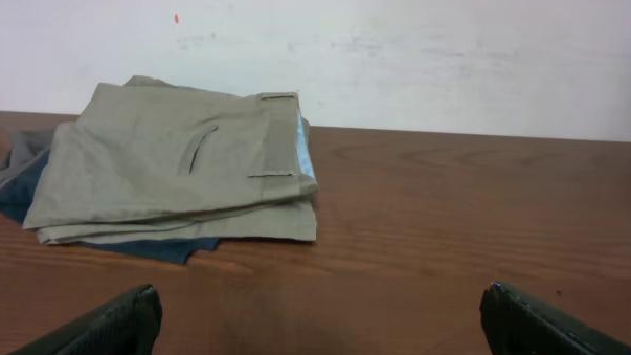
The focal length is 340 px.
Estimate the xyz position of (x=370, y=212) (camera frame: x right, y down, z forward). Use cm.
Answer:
(6.7, 4.1, 40.6)

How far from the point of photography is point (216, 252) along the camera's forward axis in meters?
0.34

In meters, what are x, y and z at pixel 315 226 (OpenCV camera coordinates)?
(0.000, 0.050, 0.349)

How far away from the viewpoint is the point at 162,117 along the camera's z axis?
17.28 inches

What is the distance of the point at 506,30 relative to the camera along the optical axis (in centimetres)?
53.6

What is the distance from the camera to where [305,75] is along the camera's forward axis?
0.57m

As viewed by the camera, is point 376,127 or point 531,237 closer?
point 531,237

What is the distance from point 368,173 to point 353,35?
227mm

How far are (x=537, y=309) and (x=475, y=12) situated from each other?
0.57 meters

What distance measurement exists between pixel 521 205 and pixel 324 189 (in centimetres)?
25.8

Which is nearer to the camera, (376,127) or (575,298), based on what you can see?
(575,298)

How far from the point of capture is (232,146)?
401mm

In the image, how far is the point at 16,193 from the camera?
14.42 inches

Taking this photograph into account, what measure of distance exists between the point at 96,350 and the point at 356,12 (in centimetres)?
54.9

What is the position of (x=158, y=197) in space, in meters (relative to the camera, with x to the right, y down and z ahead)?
(-0.151, 0.019, 0.329)

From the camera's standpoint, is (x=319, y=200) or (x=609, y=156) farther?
(x=609, y=156)

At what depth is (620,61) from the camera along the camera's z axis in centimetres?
55.9

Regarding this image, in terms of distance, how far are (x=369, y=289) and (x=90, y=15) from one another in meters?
0.58

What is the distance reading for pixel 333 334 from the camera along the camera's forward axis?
0.871 ft

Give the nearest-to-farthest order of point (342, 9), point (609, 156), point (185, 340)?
1. point (185, 340)
2. point (342, 9)
3. point (609, 156)

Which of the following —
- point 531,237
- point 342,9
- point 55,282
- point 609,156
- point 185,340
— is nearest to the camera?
point 185,340

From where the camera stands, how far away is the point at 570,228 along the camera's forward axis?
1.306 feet

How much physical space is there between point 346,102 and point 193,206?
358mm
